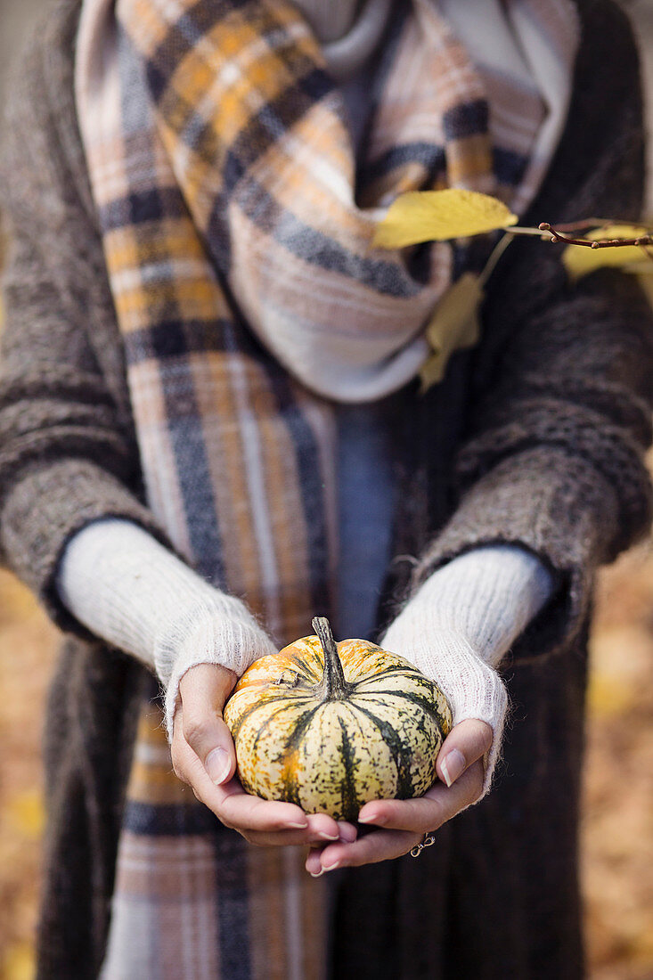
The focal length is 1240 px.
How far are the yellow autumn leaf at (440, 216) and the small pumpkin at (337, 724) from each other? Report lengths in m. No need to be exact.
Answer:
0.26 meters.
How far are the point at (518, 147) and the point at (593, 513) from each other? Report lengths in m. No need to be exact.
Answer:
0.23 meters.
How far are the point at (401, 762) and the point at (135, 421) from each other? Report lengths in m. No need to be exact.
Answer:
0.32 meters.
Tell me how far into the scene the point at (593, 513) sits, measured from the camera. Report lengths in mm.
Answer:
707 millimeters.
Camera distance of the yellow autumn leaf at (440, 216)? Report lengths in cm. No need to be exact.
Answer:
63 centimeters.
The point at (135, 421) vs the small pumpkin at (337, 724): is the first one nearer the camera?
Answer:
No.
